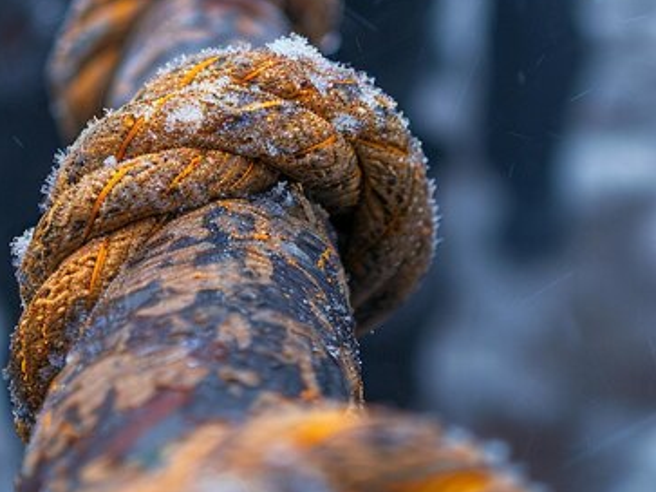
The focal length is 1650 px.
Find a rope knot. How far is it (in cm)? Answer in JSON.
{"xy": [215, 163], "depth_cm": 39.8}
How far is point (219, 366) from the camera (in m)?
0.352
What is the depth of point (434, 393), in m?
0.804
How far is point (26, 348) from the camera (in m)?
0.383
